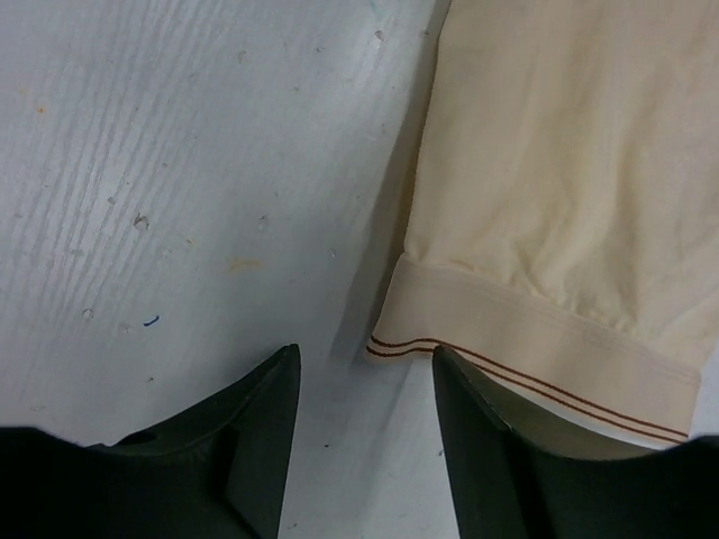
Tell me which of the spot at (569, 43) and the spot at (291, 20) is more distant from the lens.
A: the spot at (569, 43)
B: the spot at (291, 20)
A

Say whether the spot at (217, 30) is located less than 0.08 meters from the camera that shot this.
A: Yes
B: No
B

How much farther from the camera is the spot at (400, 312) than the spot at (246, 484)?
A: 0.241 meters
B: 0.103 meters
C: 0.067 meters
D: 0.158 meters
C

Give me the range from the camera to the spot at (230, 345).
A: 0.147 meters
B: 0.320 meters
A

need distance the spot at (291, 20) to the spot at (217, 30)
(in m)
0.022 meters

